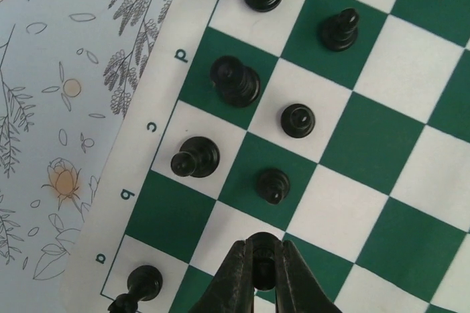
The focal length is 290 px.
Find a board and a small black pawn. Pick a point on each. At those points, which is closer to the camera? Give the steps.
Board: pixel (407, 214), depth: about 13.7 cm
Small black pawn: pixel (338, 27), depth: about 11.5 cm
Depths: 11.5 < 13.7
Closer to the camera: small black pawn
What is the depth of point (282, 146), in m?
0.138
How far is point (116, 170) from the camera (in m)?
0.146
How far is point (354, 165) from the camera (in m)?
0.137
